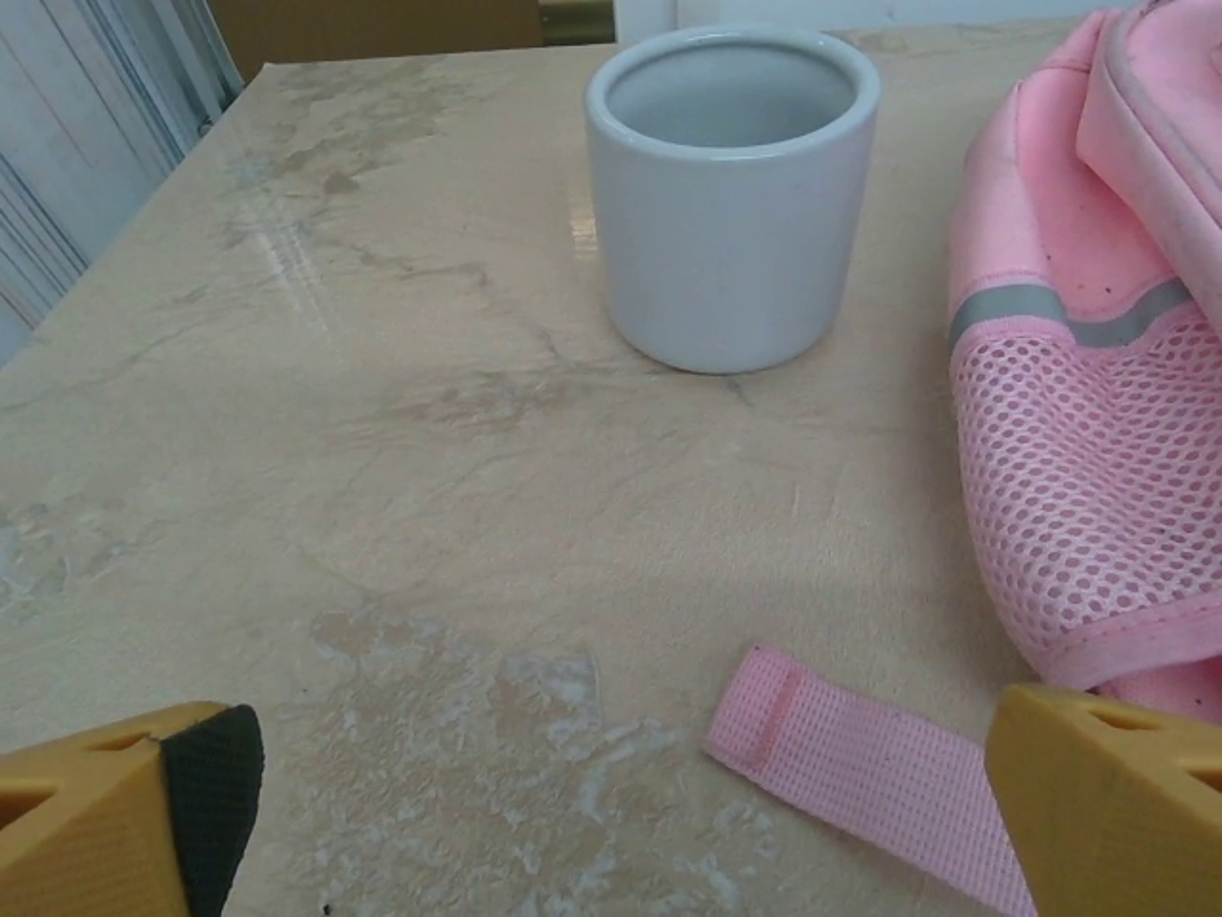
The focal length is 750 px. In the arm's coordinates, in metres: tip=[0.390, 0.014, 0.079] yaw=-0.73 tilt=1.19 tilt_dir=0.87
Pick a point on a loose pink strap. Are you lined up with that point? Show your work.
Loose pink strap: pixel (860, 755)
Spot straight below the gripper: (648, 873)
Error right in the picture ≈ 0.044 m
Error up in the picture ≈ 0.021 m
Picture right, in the arm's axes = (cos(yaw), sin(yaw)) = (cos(-0.73), sin(-0.73)) = (0.745, -0.667)
Picture up, in the arm's axes = (-sin(yaw), cos(yaw)) = (0.667, 0.745)
Move = error right × picture right + error up × picture up = 0.044 × (0.745, -0.667) + 0.021 × (0.667, 0.745) = (0.047, -0.014) m
New position = tip + move = (0.390, 0.014) + (0.047, -0.014) = (0.437, 0.000) m
Length of the move = √(0.047² + (-0.014)²) = 0.049 m
Lined up (within 0.02 m)? 0.049 ≥ 0.02, so no
